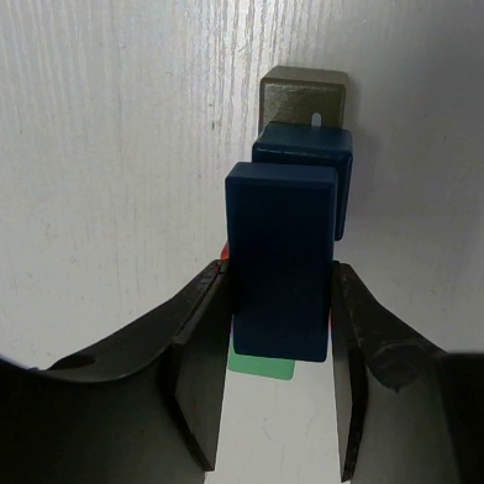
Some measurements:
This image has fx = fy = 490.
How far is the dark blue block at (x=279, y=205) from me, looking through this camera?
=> 13 centimeters
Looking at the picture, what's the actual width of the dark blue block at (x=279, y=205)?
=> 3 centimeters
